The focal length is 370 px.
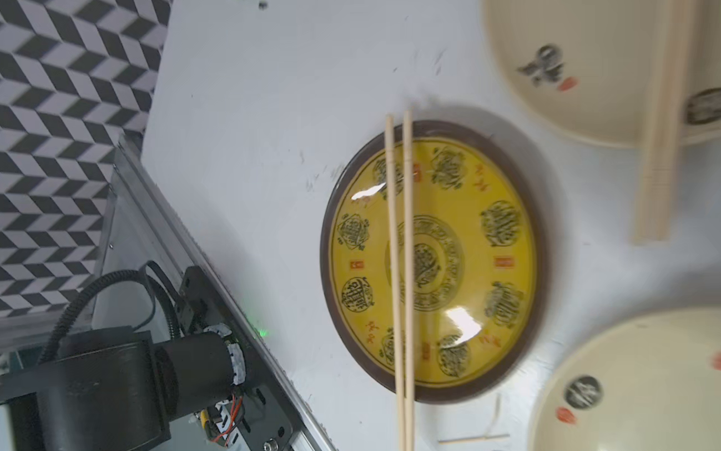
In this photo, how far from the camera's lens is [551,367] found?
0.595ft

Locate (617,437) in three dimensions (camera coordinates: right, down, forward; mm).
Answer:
(121, 93, 159)

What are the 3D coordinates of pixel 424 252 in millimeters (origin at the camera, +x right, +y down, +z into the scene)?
(40, 16, 221)

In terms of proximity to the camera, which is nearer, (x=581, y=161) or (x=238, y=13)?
(x=581, y=161)

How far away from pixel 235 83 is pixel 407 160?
203 millimetres

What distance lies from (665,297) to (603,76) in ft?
0.309

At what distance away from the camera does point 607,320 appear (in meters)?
0.167

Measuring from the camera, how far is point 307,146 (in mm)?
289

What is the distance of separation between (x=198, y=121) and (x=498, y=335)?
332 mm

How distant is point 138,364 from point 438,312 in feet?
0.689

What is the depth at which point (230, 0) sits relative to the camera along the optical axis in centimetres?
34.5

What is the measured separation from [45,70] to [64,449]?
1.151ft

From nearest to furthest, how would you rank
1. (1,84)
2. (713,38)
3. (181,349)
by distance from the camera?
(713,38)
(181,349)
(1,84)

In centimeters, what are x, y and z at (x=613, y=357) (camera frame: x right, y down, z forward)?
(11.3, 5.5, 15.5)

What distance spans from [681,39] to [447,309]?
0.152 m

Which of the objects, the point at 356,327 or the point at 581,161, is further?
the point at 356,327

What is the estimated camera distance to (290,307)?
0.304 metres

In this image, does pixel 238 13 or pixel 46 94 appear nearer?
pixel 238 13

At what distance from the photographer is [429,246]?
0.219 m

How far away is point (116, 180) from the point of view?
0.502 meters

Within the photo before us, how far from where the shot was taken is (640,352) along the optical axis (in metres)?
0.150

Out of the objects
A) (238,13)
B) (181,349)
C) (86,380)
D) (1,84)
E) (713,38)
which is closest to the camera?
(713,38)

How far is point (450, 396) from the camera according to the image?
0.656 feet
